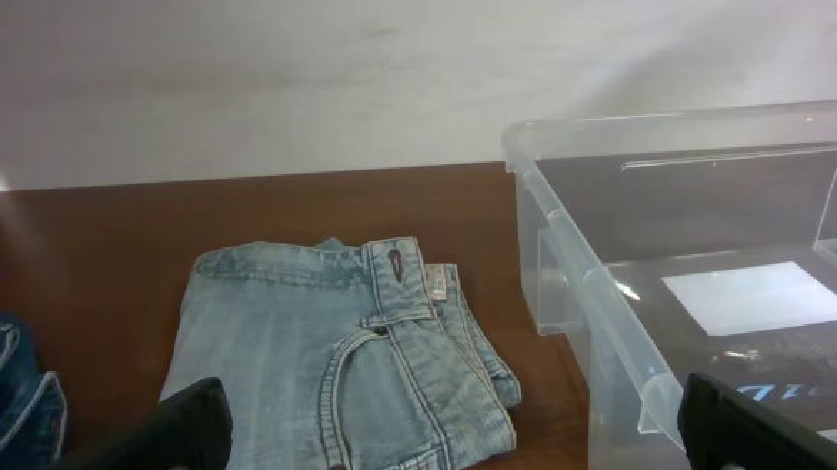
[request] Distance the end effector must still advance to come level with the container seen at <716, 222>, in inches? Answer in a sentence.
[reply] The approach-axis offset between the TCP and the container seen at <716, 222> is 11.6 inches.
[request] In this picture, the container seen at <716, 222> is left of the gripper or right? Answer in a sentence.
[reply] For alignment with the container seen at <716, 222>, the direction of travel is right.
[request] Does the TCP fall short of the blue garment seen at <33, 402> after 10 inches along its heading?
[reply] no
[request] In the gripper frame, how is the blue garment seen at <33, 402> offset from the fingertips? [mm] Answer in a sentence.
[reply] Move 234 millimeters to the left, 121 millimeters down and 116 millimeters forward.
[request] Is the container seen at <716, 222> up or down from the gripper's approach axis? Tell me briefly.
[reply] It's down in the gripper's frame.
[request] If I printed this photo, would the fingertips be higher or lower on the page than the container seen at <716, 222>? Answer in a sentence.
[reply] The fingertips are lower in the photo.
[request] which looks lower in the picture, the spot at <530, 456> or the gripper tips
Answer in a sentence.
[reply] The spot at <530, 456> is lower in the picture.
